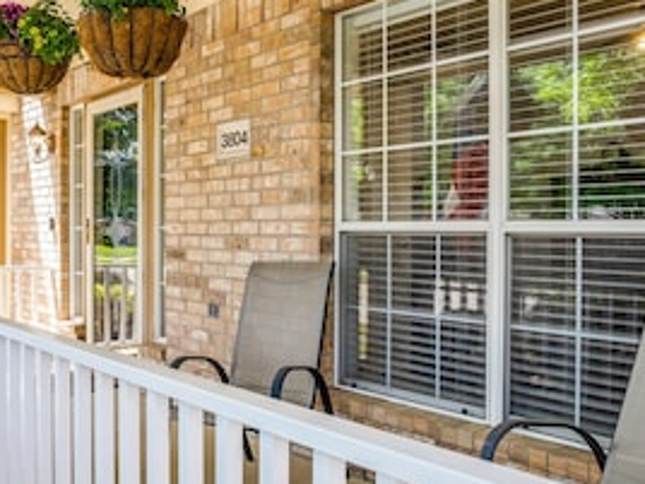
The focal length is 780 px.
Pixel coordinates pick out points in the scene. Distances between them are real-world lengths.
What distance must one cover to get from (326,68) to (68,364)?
2032mm

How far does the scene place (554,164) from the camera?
2934 mm

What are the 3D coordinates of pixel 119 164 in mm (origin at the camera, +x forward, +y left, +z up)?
(5551, 1491, 561)

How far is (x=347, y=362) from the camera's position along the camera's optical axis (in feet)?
12.2

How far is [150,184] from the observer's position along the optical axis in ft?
16.9

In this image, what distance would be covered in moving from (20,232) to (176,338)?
3061 mm

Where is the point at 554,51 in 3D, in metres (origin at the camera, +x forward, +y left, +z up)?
(2.94, -0.81, 0.68)

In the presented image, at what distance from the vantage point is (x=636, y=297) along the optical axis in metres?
2.73

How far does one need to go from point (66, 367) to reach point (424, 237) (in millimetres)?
1683

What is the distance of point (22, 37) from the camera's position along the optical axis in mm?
3212

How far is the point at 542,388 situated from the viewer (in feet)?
9.75

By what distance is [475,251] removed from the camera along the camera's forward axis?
3.17 m

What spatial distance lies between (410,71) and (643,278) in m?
1.29

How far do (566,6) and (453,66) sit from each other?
19.3 inches

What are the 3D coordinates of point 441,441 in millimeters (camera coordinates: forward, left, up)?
(3178, -458, -794)

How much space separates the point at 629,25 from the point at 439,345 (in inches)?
54.2

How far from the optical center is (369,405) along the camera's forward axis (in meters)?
3.46

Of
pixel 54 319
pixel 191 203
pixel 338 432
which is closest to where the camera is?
pixel 338 432

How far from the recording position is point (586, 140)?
2851mm

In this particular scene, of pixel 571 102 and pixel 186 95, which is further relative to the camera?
pixel 186 95

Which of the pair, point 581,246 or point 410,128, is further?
point 410,128

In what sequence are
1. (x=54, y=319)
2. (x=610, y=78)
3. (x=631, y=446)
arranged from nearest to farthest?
(x=631, y=446)
(x=610, y=78)
(x=54, y=319)

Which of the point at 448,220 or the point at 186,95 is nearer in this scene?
the point at 448,220
